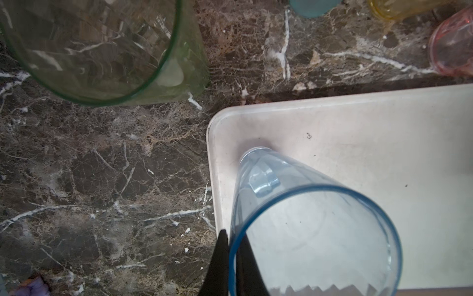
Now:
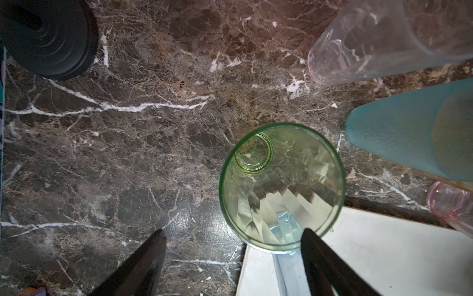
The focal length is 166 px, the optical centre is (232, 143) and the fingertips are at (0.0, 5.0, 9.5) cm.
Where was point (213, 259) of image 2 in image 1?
[185, 208]
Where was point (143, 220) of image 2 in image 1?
[101, 187]
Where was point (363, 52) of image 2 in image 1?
out of view
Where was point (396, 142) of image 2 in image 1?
out of view
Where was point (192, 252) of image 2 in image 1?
[161, 207]
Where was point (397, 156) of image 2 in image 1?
out of view
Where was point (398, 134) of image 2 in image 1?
out of view
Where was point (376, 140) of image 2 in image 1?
out of view
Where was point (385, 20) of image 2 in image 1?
out of view
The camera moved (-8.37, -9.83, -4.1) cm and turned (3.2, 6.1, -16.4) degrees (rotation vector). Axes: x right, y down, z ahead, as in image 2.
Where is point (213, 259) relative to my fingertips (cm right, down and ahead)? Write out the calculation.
Match in image 1: (185, 208)
Lens distortion: small
Corrected for the turn = (185, 208) rotated by (-3.2, -6.1, 16.4) degrees = (145, 202)
Shift in x = 145 - 213 = -68 px
Pixels from centre = 145 - 232 = -87 px
Depth = (focal length * move right - pixels from centre * move ahead) / shift = (166 * (-8.37) - (-87) * (-4.1)) / (-68) = (-1389.42 - 356.7) / (-68) = -1746.12 / (-68) = 25.7 cm
Right of the camera: about -3.0 cm
Down from the camera: about 16.7 cm
Offset = (right, down, depth) - fingertips = (-3.0, 16.7, 25.7) - (0.0, 5.0, 9.5) = (-3.0, 11.7, 16.2) cm
Is that point where the fingertips would close? no
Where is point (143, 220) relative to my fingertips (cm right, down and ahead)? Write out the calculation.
Match in image 1: (101, 187)
Lens distortion: small
Corrected for the turn = (101, 187) rotated by (-3.2, -6.1, 16.4) degrees = (58, 156)
Shift in x = 58 - 143 = -85 px
Pixels from centre = 58 - 232 = -174 px
Depth = (focal length * move right - pixels from centre * move ahead) / shift = (166 * (-8.37) - (-174) * (-4.1)) / (-85) = (-1389.42 - 713.4) / (-85) = -2102.82 / (-85) = 24.7 cm
Right of the camera: about -13.2 cm
Down from the camera: about 10.8 cm
Offset = (right, down, depth) - fingertips = (-13.2, 10.8, 24.7) - (0.0, 5.0, 9.5) = (-13.2, 5.8, 15.2) cm
Is that point where the fingertips would close? no
